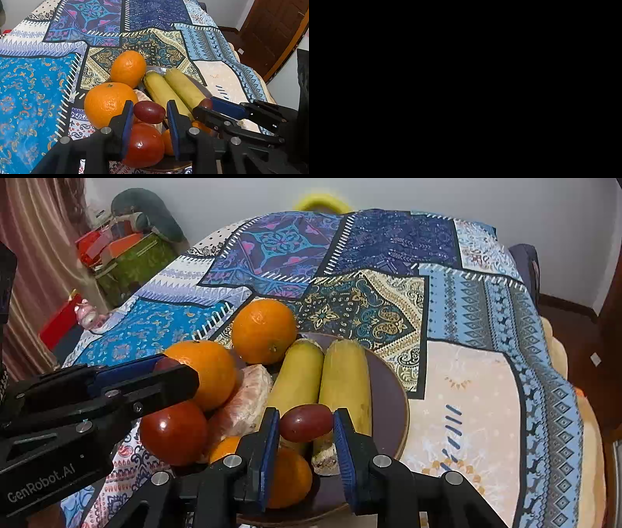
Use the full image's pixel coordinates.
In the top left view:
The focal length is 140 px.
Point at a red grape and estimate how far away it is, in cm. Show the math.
Pixel: (149, 112)
Edges: (146, 123), (151, 101)
Size in the image = sqrt((151 - 146)**2 + (123 - 101)**2) = 23 px
True size ~ 1.9 cm
Depth = focal length * true size / size in the image = 140 * 1.9 / 23 = 11.6 cm
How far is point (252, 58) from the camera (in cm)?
154.2
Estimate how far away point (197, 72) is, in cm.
28.2
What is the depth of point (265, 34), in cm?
136.7
